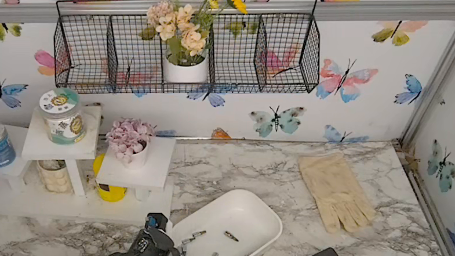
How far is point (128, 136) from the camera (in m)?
0.884
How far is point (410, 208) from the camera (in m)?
1.095
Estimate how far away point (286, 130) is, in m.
1.239
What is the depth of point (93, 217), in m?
1.082
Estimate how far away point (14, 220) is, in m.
1.075
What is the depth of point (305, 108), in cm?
118.9
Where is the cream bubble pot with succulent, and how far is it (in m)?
(54, 174), 1.052 m
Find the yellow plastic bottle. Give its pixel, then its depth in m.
(110, 194), 1.052 m
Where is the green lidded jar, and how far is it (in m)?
(65, 121), 0.859 m
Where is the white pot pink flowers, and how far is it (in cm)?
(130, 138), 88.5 cm
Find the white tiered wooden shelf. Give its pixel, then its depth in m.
(83, 181), 1.070 m
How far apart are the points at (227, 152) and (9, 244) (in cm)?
61.4
